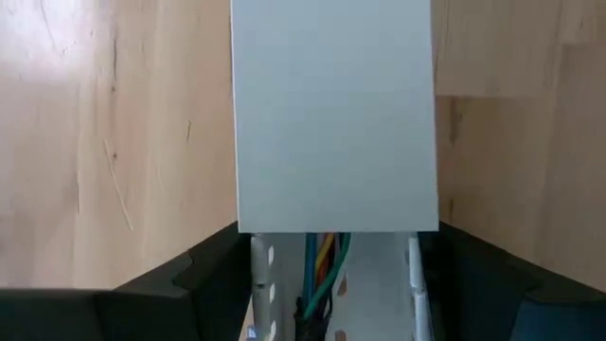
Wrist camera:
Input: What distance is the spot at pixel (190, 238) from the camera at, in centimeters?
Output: 14.5 cm
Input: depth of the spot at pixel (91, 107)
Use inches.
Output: 6.1 in
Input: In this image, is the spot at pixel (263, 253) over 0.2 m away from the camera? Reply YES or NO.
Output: NO
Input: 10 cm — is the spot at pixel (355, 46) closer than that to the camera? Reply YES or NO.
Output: YES
